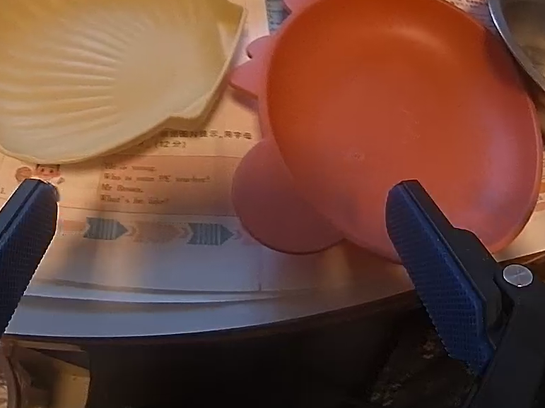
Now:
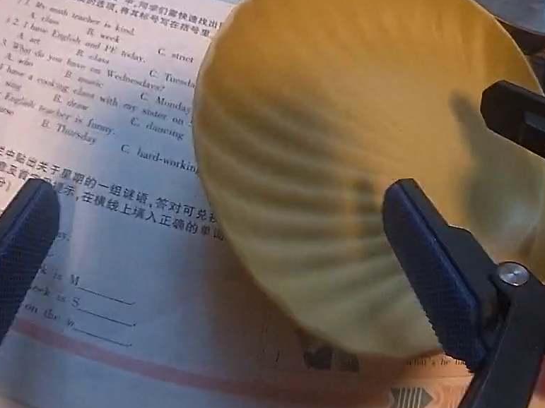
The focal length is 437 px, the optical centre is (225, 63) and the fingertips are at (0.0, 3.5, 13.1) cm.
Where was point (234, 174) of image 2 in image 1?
out of view
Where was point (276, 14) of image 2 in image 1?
out of view
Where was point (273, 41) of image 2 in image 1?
out of view
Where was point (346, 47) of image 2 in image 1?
[51, 5]
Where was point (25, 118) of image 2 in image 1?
out of view
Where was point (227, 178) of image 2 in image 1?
out of view
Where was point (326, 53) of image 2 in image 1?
[35, 13]
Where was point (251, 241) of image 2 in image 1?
out of view
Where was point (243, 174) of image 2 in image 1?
out of view
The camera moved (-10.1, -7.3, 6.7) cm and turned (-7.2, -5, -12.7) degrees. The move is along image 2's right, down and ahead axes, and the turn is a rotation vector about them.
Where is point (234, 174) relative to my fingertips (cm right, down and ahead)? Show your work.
Match in image 1: out of view, so can't triangulate
Depth by eye ≈ 12.1 cm
Right of the camera = (x - centre x) × depth / focal length = (234 - 225) × 12.1 / 437 = 0.2 cm
Down from the camera = (y - centre y) × depth / focal length = (174 - 63) × 12.1 / 437 = 3.1 cm
From the fingertips = (right, down, depth) - fingertips = (0.2, 3.1, 12.1) - (0.0, 3.5, 13.1) = (0.2, -0.4, -1.0) cm
If I closed now, would that point be between the fingertips? yes
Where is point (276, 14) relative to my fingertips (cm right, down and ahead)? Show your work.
Match in image 1: out of view, so can't triangulate
Depth by eye ≈ 15.3 cm
Right of the camera = (x - centre x) × depth / focal length = (276 - 225) × 15.3 / 437 = 1.8 cm
Down from the camera = (y - centre y) × depth / focal length = (14 - 63) × 15.3 / 437 = -1.7 cm
From the fingertips = (right, down, depth) - fingertips = (1.8, -1.7, 15.3) - (0.0, 3.5, 13.1) = (1.8, -5.2, 2.2) cm
If I closed now, would that point be between the fingertips? no
